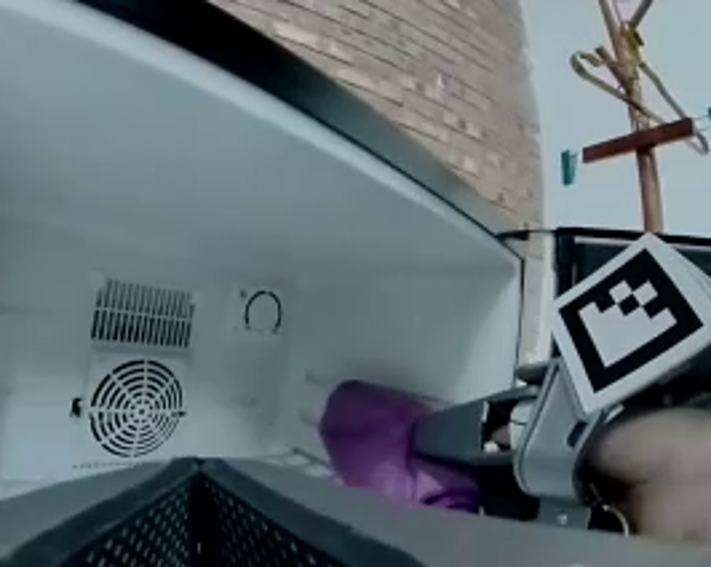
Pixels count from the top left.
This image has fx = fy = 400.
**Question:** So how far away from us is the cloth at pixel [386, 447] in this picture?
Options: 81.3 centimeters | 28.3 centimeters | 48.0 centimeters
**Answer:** 28.3 centimeters

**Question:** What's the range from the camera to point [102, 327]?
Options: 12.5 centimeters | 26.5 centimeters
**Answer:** 26.5 centimeters

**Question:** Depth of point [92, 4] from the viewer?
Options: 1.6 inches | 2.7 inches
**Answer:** 2.7 inches

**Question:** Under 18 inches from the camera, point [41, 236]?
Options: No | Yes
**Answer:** Yes

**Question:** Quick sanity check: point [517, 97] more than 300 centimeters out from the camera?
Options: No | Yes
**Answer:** No

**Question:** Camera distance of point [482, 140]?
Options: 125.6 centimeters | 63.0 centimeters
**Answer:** 125.6 centimeters

